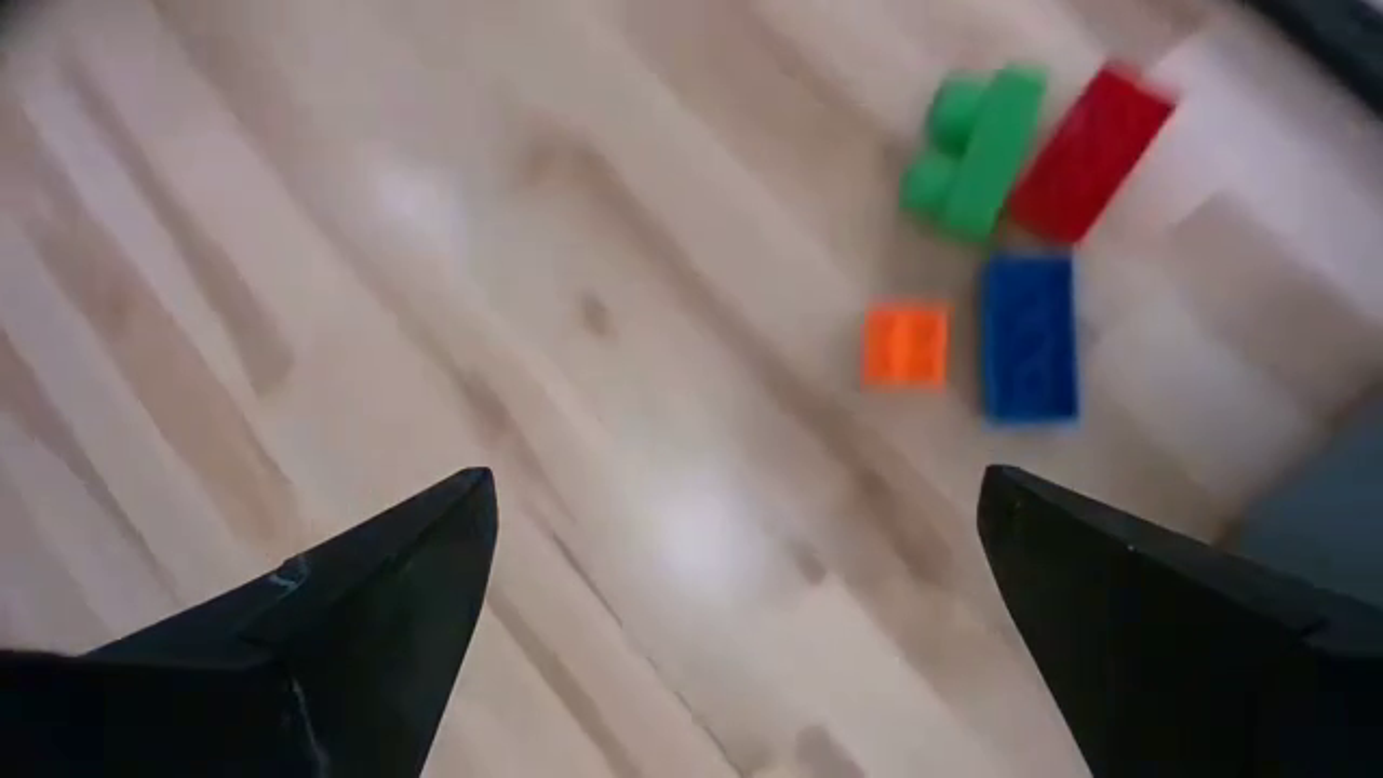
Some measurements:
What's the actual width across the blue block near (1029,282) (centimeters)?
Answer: around 3.4 cm
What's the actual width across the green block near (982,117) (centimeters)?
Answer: around 4.0 cm
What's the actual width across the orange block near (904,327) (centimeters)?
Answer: around 3.1 cm
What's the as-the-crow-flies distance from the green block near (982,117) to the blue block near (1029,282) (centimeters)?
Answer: around 6.5 cm
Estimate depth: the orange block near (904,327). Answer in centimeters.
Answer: around 27.6 cm
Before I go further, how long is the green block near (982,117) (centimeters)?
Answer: around 6.3 cm
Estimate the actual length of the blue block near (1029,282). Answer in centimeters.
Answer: around 6.3 cm
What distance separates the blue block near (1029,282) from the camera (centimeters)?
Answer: around 26.6 cm
